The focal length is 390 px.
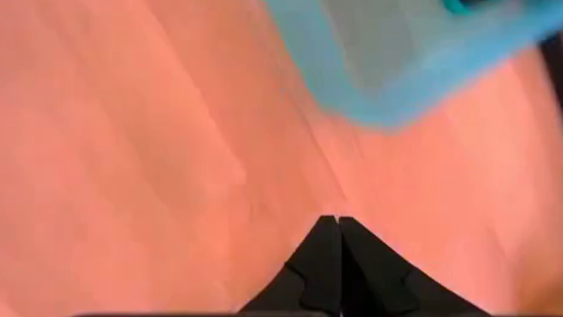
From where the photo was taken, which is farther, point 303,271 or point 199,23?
point 199,23

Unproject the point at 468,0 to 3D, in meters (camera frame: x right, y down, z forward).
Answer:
(0.120, -0.101, 0.245)

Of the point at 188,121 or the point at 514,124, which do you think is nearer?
the point at 188,121

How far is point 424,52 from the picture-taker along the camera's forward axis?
0.262 meters

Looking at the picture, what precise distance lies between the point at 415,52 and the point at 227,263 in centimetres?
18.4

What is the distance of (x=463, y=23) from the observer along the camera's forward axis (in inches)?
10.57

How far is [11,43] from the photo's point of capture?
0.647 feet

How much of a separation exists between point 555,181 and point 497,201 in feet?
0.202

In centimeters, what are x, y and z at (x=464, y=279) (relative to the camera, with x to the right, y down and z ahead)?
(14.0, 9.2, 28.7)

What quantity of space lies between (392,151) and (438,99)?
0.166 ft

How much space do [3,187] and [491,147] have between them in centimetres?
30.8

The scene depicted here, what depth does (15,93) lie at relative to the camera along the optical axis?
0.199 meters

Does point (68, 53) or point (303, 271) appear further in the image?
point (68, 53)

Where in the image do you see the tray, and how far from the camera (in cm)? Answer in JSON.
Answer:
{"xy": [426, 36], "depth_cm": 26.1}

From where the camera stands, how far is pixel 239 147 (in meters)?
0.232

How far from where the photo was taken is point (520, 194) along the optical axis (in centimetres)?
29.6

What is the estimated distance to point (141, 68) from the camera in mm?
214

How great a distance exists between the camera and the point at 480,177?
284 mm
